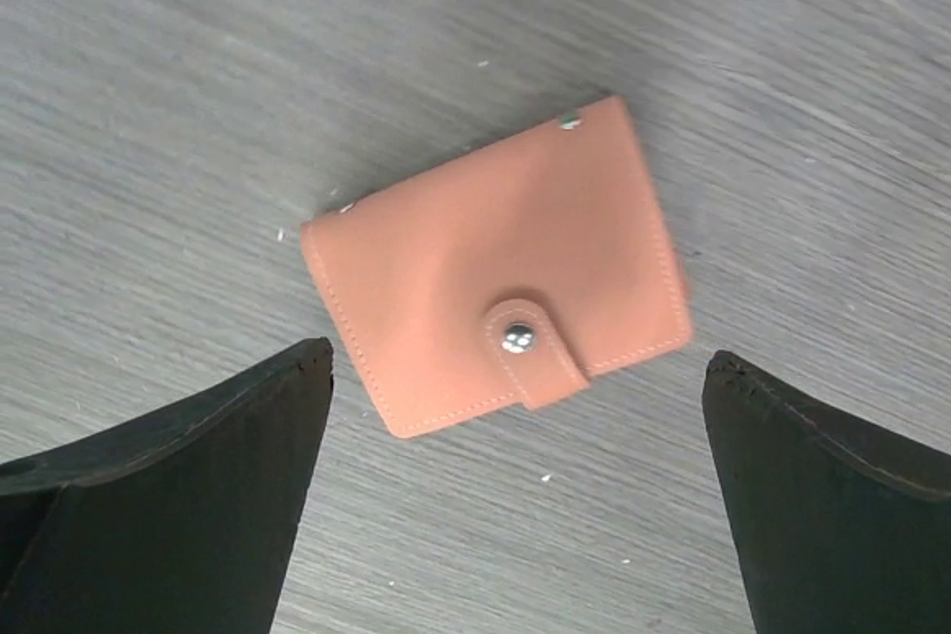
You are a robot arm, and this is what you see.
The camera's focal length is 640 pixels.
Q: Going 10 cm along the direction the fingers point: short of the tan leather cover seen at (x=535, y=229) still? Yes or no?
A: no
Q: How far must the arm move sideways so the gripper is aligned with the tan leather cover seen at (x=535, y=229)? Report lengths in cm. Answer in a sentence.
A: I'd say 0.5 cm right.
